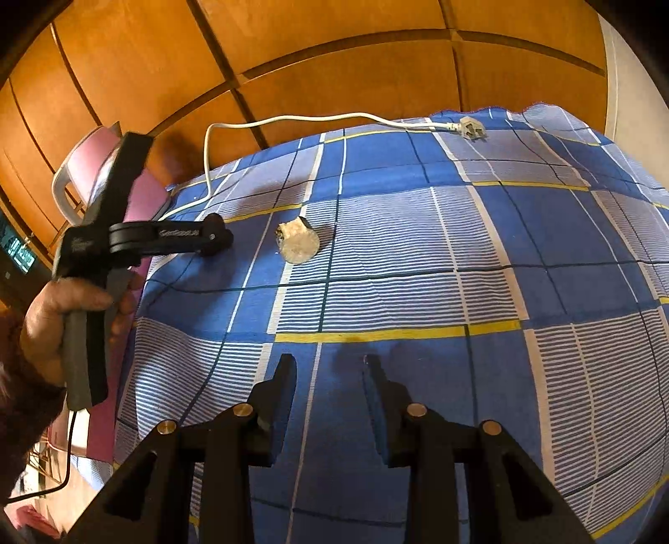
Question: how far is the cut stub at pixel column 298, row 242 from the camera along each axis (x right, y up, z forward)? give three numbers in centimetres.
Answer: (-2.4, 3.8, 19.6)

